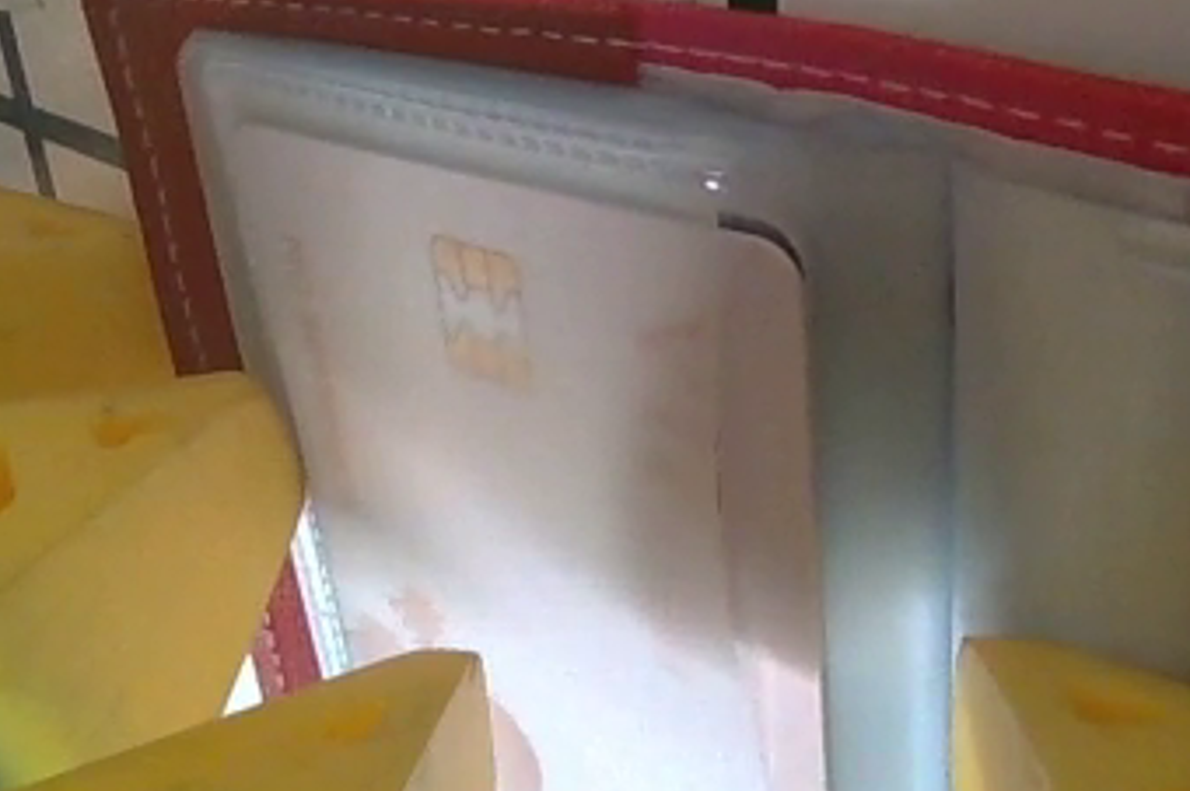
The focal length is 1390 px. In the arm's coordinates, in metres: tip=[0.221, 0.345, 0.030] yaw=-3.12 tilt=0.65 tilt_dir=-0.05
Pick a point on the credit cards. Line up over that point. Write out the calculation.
Credit cards: pixel (568, 512)
Where the gripper would land: (770, 666)
Error right in the image ≈ -0.018 m
Error up in the image ≈ 0.005 m
Image right, in the arm's axes = (cos(yaw), sin(yaw)) = (cos(-3.12), sin(-3.12)) = (-1.000, -0.022)
Image up, in the arm's axes = (-sin(yaw), cos(yaw)) = (0.022, -1.000)
Move = error right × image right + error up × image up = -0.018 × (-1.000, -0.022) + 0.005 × (0.022, -1.000) = (0.018, -0.005) m
Goal = tip + move = (0.221, 0.345) + (0.018, -0.005) = (0.239, 0.340) m
Length of the move = √(0.018² + (-0.005)²) = 0.019 m
Lined up before the move (within 0.02 m)? 0.019 < 0.02, so yes
